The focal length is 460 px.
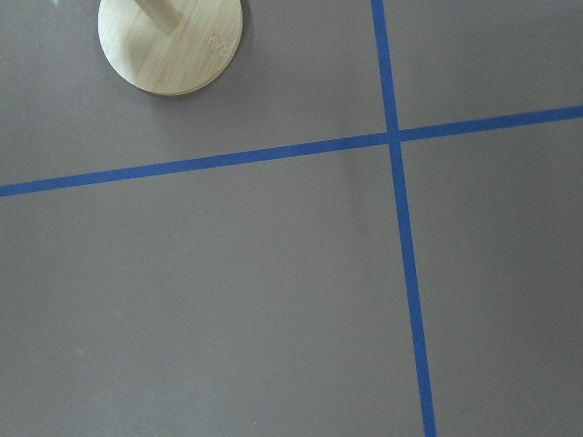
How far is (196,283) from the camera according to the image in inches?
16.01

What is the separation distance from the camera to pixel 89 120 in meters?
0.411

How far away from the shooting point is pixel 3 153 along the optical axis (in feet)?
1.371

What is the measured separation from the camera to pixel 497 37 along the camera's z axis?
381 mm

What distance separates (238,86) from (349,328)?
0.233 meters

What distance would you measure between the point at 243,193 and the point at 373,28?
0.589 feet

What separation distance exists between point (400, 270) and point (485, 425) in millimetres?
150

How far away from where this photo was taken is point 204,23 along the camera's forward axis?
1.271 ft

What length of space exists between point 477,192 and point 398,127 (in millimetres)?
85

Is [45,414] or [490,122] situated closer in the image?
[490,122]

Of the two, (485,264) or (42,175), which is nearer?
(485,264)

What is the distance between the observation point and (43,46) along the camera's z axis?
41.2 cm

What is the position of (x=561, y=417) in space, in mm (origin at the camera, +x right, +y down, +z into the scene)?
(227, 168, 385)

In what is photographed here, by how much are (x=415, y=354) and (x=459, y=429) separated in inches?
2.93

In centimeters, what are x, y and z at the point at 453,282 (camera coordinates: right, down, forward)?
(13.8, 5.5, 38.9)

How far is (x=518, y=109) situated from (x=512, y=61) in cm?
4.0

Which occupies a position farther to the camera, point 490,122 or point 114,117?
point 114,117

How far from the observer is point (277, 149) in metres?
0.398

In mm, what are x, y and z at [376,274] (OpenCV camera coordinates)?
(73, 49, 394)

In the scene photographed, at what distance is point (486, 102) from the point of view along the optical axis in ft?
1.258

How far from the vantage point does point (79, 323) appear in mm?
416
